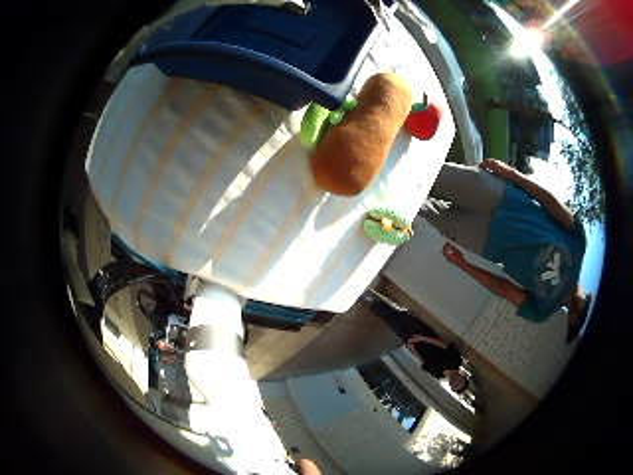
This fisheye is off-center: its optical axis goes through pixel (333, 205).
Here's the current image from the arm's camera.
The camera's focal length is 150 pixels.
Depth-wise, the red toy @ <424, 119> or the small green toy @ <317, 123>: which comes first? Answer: the small green toy
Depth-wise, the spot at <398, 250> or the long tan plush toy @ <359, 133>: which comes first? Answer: the long tan plush toy @ <359, 133>
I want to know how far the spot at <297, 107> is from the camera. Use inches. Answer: 5.7 in
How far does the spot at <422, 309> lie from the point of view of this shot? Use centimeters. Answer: 127.5 cm
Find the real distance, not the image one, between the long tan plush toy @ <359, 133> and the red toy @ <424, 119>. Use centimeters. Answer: 19.2 cm
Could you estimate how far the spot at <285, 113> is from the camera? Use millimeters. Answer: 162 mm
